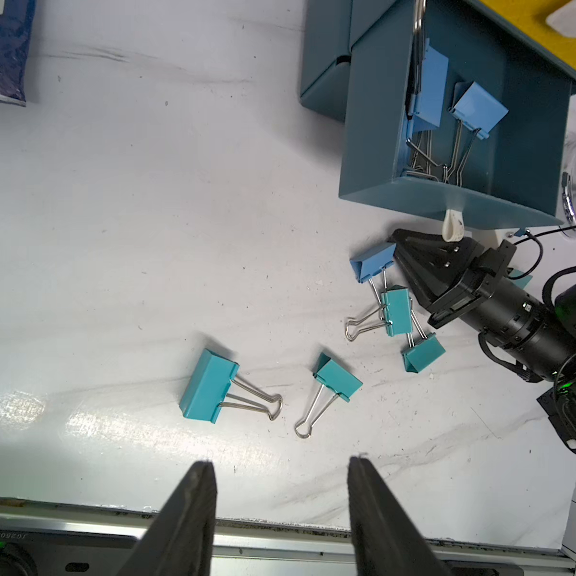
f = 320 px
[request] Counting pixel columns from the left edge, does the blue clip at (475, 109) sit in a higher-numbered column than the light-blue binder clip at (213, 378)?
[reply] Yes.
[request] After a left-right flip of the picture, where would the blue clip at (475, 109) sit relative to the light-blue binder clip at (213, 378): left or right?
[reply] Left.
